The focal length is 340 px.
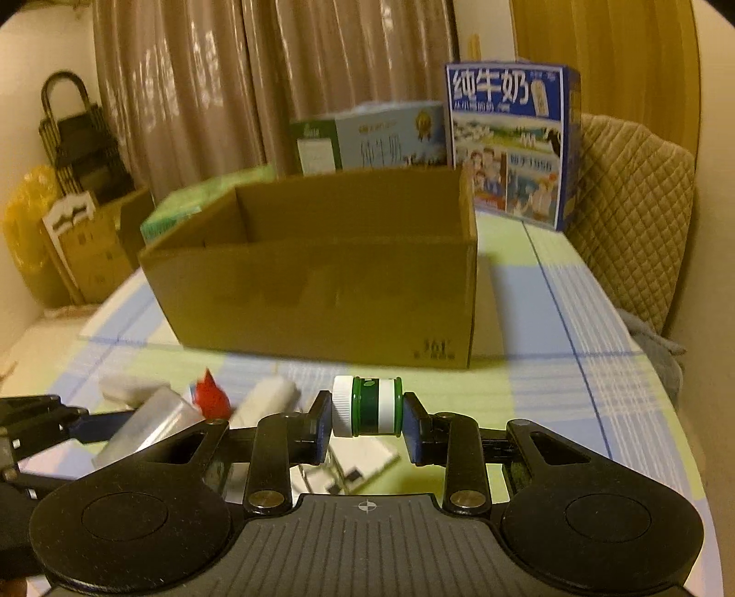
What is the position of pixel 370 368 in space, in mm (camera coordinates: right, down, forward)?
(4, 47, 319)

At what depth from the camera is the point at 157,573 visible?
0.033m

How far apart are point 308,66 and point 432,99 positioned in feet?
1.810

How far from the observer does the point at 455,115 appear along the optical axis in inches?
20.44

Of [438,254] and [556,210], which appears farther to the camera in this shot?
[556,210]

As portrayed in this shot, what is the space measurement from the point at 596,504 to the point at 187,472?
0.083 m

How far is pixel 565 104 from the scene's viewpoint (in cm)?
36.6

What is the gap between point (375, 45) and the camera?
3.480 feet

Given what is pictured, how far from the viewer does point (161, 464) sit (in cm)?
6.0

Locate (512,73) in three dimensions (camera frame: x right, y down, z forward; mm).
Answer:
(225, -378, 396)

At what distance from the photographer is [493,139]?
0.493 m

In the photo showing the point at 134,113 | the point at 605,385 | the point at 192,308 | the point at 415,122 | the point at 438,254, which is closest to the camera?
the point at 438,254

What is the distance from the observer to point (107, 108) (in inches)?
50.43

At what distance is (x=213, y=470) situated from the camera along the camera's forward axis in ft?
0.223

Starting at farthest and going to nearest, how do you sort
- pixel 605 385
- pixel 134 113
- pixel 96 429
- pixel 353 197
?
pixel 134 113 → pixel 353 197 → pixel 605 385 → pixel 96 429

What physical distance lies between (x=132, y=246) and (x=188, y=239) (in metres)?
0.925

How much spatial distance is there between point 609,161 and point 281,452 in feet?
2.367

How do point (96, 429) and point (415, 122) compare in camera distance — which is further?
point (415, 122)

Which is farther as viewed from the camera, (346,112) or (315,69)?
(315,69)

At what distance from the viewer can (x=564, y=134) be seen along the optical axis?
0.397 meters

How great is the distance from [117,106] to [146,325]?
72.61 inches

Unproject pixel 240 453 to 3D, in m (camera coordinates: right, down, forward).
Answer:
(-0.036, 0.038, 0.087)

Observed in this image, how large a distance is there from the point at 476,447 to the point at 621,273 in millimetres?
757
